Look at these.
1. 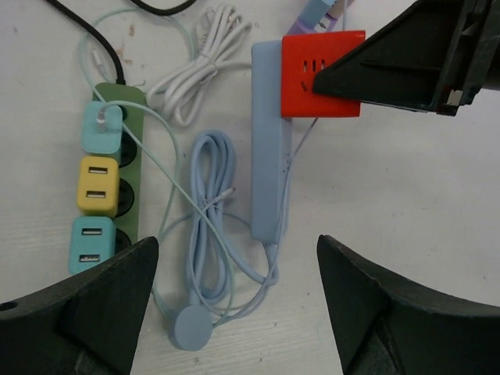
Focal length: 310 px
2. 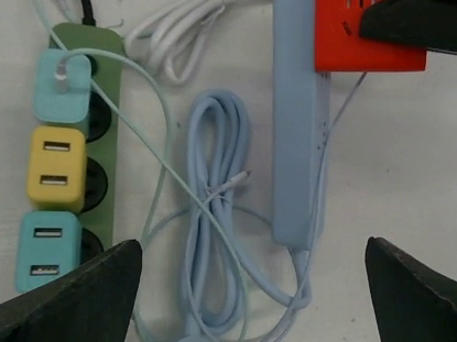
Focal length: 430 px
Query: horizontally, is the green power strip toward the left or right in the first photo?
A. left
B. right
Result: A
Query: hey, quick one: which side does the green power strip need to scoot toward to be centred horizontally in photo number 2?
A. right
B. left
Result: A
